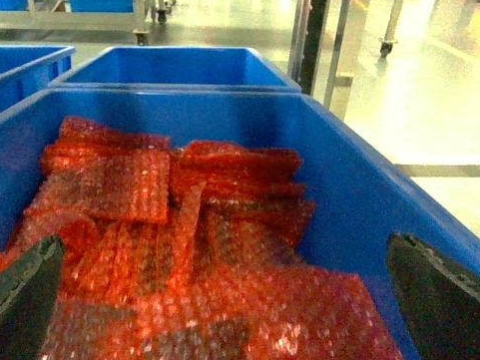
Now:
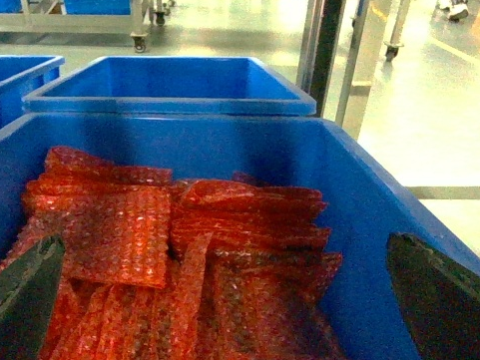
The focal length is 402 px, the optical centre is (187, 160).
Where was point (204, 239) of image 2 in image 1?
[198, 188]
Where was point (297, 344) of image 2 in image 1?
[275, 263]
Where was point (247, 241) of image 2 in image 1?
[236, 191]
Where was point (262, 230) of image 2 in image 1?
[248, 182]
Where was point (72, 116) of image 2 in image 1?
[82, 91]
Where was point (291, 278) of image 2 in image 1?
[272, 223]
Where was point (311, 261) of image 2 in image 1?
[289, 208]
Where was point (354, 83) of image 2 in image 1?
[338, 74]
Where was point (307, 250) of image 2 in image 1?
[286, 199]
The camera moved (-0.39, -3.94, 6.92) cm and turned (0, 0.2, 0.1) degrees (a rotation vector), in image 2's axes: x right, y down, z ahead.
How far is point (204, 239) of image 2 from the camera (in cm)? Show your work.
Match in image 1: (198, 188)
Lens distortion: small
Corrected for the turn = (198, 188) rotated by (0, -0.2, -0.1) degrees = (197, 188)
Shift in y = 188 - 239 = -51 px
Pixels from centre = 188 - 160 = 28 px
Depth = (focal length * move down - pixels from centre * move ahead) / shift = (402 * (-3.94) - 28 * 6.92) / (-51) = (-1583.88 - 193.76) / (-51) = -1777.64 / (-51) = 34.9 cm
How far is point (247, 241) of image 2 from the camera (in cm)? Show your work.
Match in image 1: (236, 191)
Lens distortion: small
Corrected for the turn = (236, 191) rotated by (0, -0.2, -0.1) degrees = (235, 191)
Shift in y = 191 - 241 = -50 px
Pixels from centre = 191 - 160 = 31 px
Depth = (focal length * move down - pixels from centre * move ahead) / shift = (402 * (-3.94) - 31 * 6.92) / (-50) = (-1583.88 - 214.52) / (-50) = -1798.4 / (-50) = 36.0 cm
